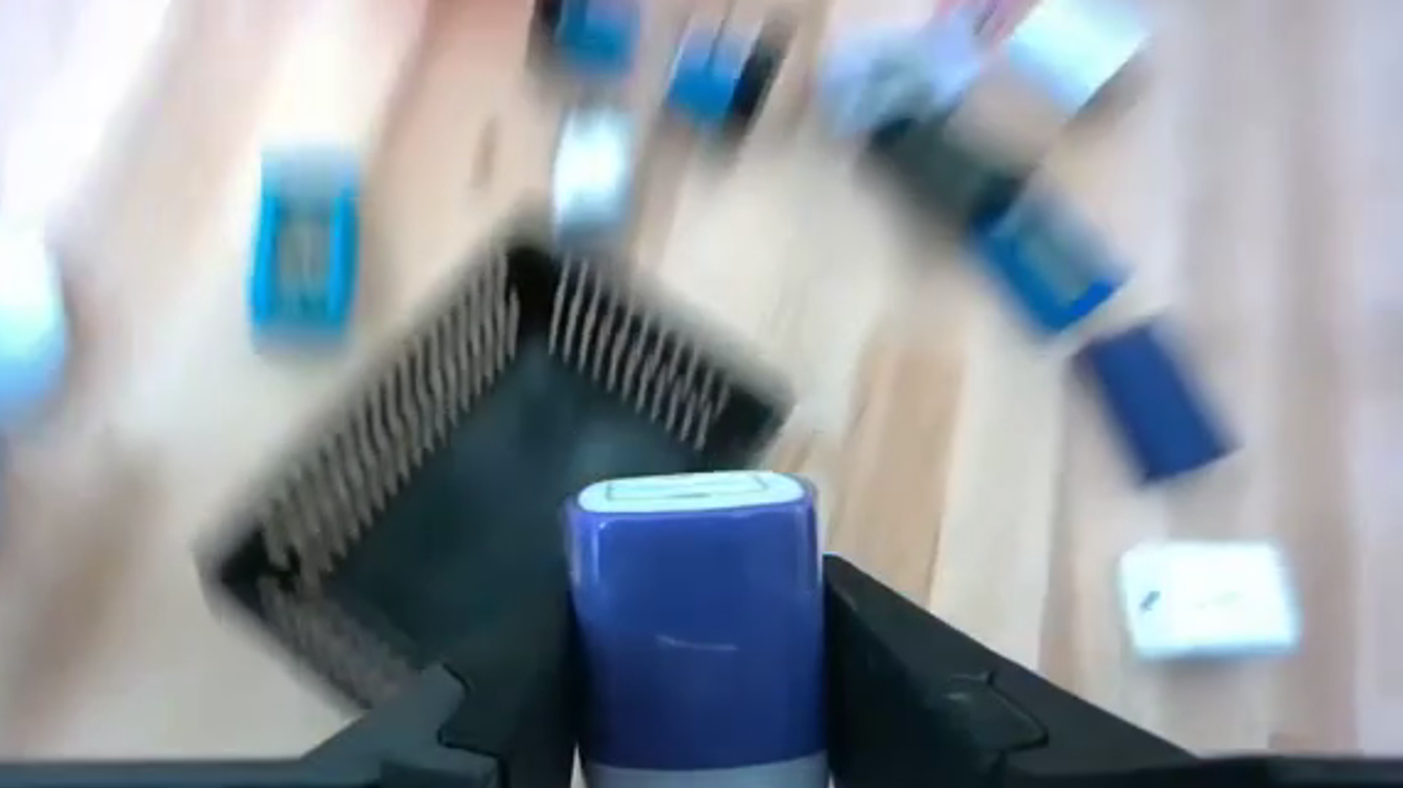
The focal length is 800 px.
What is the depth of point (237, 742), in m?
0.269
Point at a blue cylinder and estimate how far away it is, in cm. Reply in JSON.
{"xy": [695, 542], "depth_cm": 8.2}
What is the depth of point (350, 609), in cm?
28.4
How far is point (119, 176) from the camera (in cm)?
32.8
